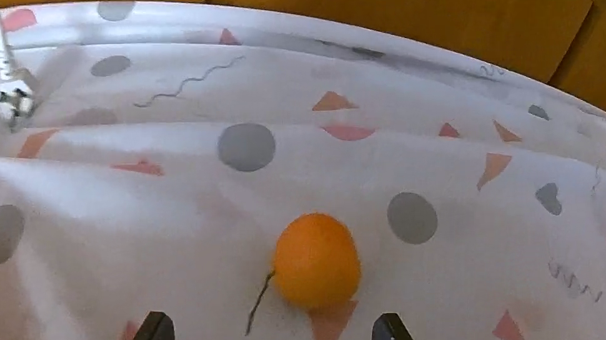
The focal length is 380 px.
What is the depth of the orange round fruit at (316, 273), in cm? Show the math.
True size: about 3.8 cm
Edge pixels: (302, 216), (325, 307)
Size in the image = sqrt((325 - 302)^2 + (307 - 216)^2) = 94 px
Depth = focal length * true size / size in the image = 380 * 3.8 / 94 = 15.4 cm
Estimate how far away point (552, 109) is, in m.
0.326
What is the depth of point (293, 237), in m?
0.152
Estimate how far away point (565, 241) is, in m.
0.223
